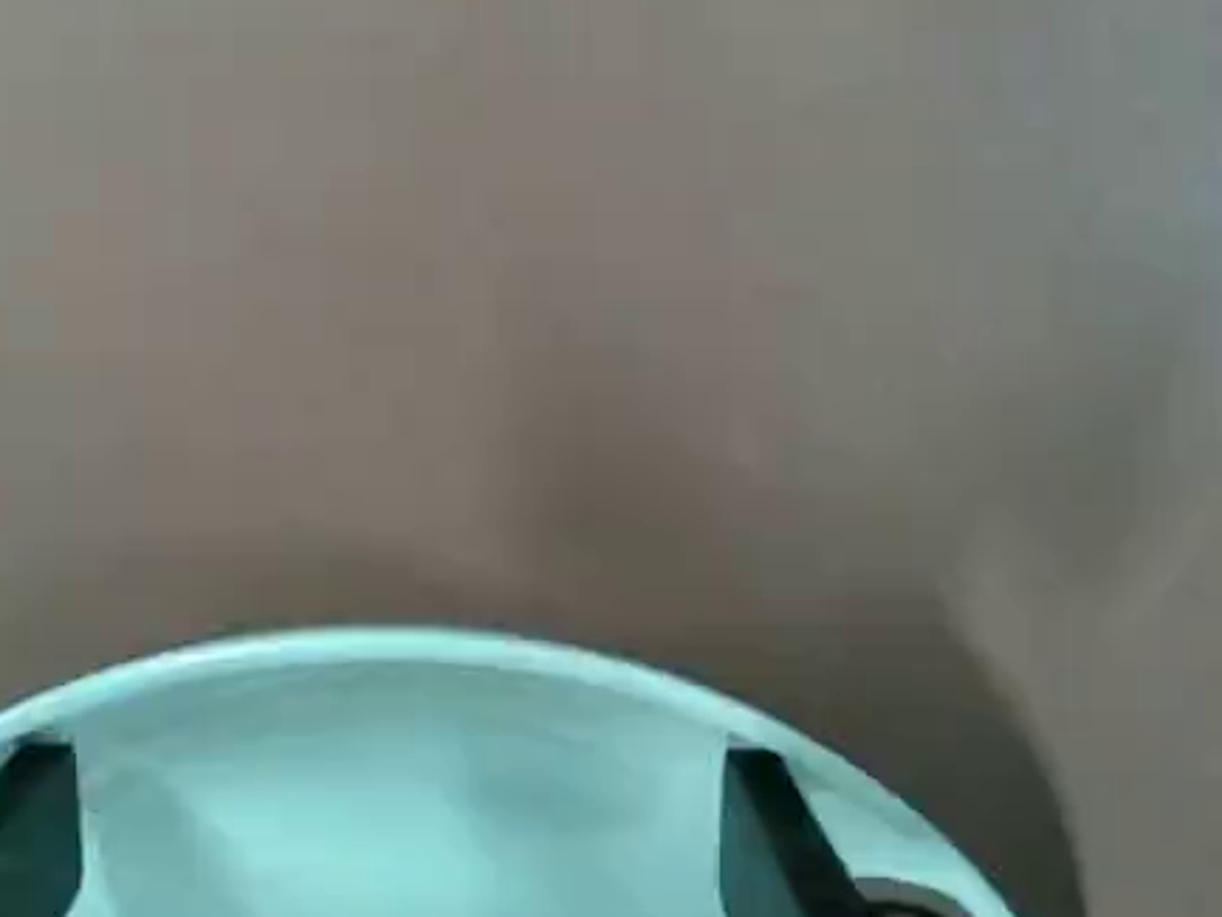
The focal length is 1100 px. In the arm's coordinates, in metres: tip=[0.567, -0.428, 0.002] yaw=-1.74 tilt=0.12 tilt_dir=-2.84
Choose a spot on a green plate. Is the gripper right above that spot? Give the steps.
Green plate: pixel (404, 743)
Going straight down, the gripper lands at: (407, 762)
Gap right in the picture ≈ -0.001 m
Gap up in the picture ≈ 0.005 m
Picture right, in the arm's axes = (cos(yaw), sin(yaw)) = (cos(-1.74), sin(-1.74)) = (-0.168, -0.986)
Picture up, in the arm's axes = (-sin(yaw), cos(yaw)) = (0.986, -0.168)
Move = gap right * picture right + gap up * picture up = -0.001 * (-0.168, -0.986) + 0.005 * (0.986, -0.168) = (0.005, 0.000) m
New position = tip + move = (0.567, -0.428) + (0.005, 0.000) = (0.572, -0.428) m
Distance to move = sqrt(0.005^2 + 0.000^2) = 0.005 m
Lined up (within 0.02 m)? 0.005 < 0.02, so yes
